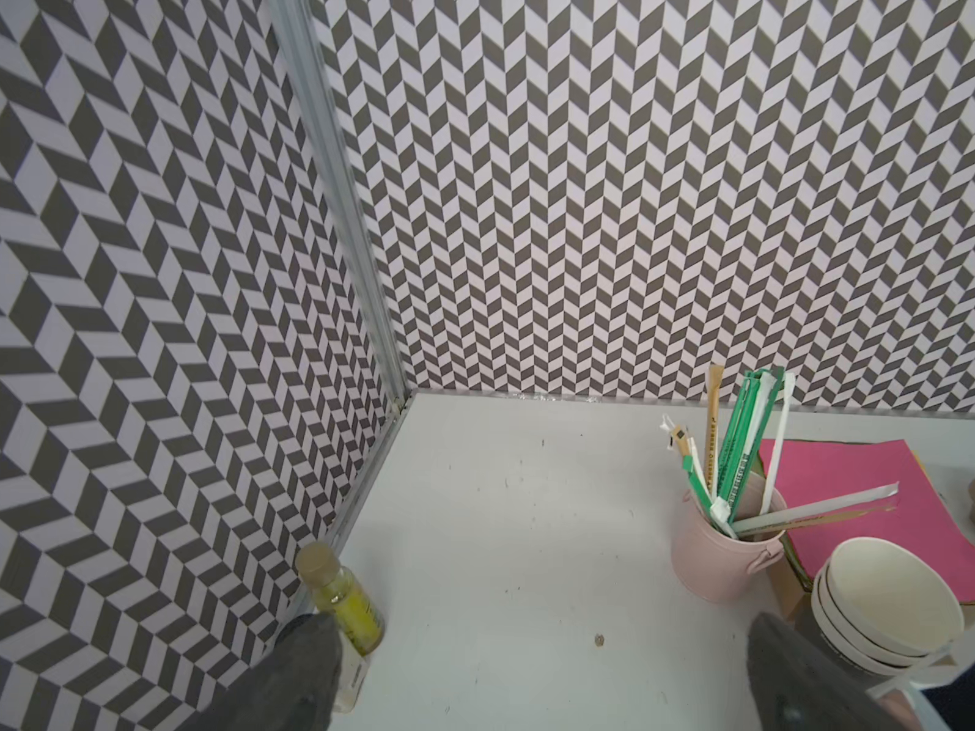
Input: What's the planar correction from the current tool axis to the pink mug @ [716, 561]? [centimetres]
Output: Right: 19.5 cm, then down: 24.2 cm
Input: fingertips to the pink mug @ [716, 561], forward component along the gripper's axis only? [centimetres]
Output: Approx. 23.9 cm
